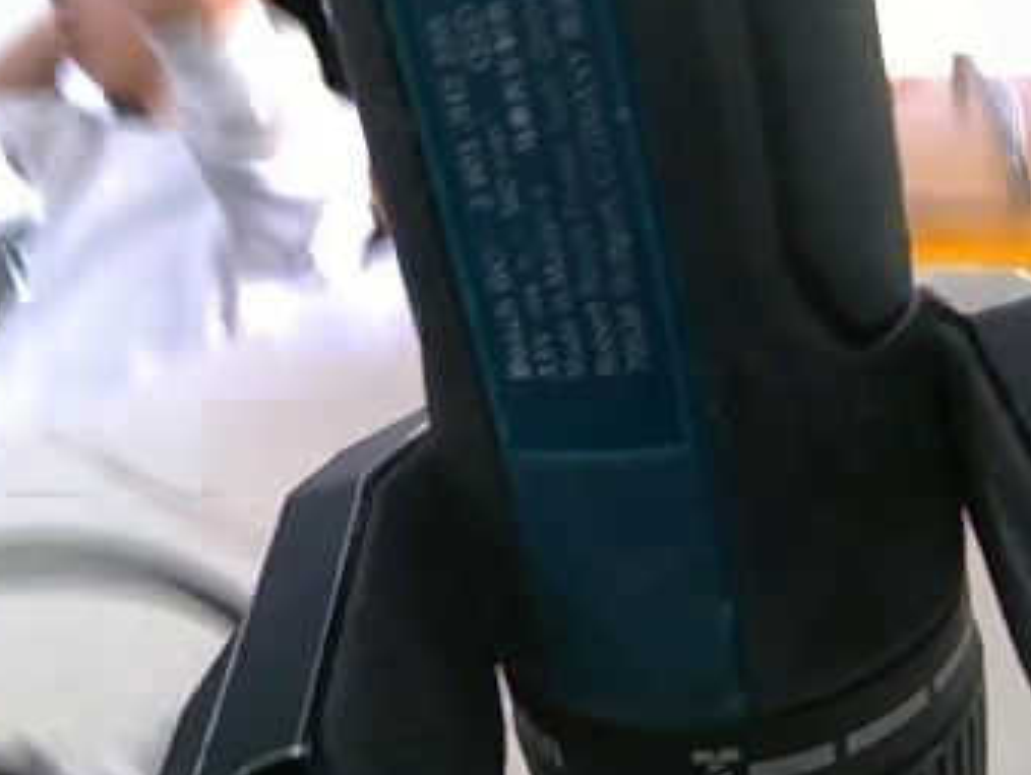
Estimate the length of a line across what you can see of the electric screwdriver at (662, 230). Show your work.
Physical span ~ 3.3 cm
Endpoints: (404, 272), (897, 193)
Span in pixels = sqrt((897 - 404)**2 + (272 - 193)**2) = 499 px
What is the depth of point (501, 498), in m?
0.08
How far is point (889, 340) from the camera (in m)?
0.08
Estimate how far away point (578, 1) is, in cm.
7.0
